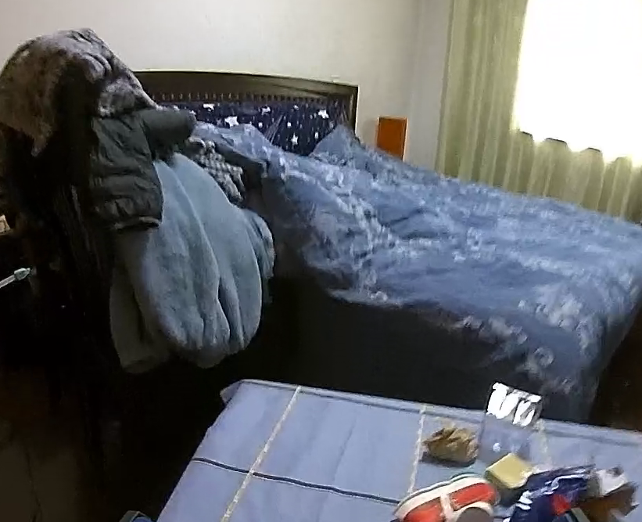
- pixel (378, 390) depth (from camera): 0.870 m
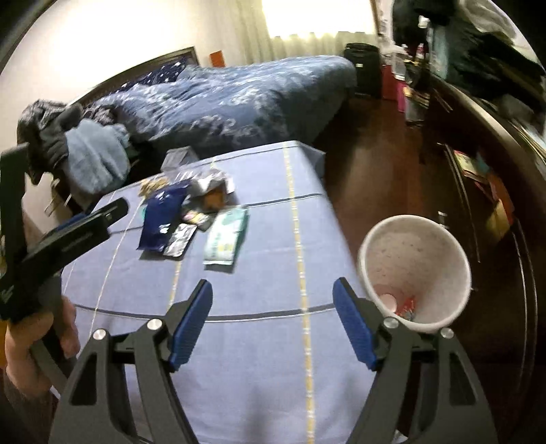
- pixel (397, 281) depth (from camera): 0.459 m
